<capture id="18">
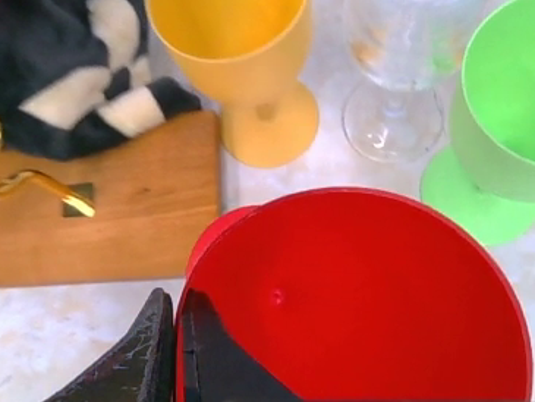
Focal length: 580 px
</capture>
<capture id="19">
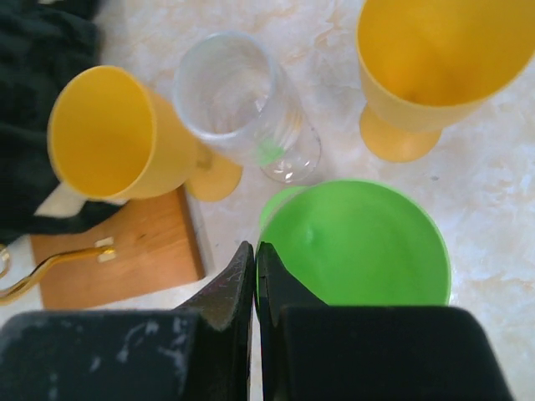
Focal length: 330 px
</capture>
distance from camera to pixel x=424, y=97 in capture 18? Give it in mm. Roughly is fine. 424 mm
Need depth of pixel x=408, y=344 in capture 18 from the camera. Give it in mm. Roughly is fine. 158 mm
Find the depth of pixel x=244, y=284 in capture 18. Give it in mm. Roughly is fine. 159 mm
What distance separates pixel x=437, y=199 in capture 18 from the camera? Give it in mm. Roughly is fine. 402 mm
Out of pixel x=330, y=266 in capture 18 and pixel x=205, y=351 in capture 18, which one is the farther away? Pixel x=330, y=266 in capture 18
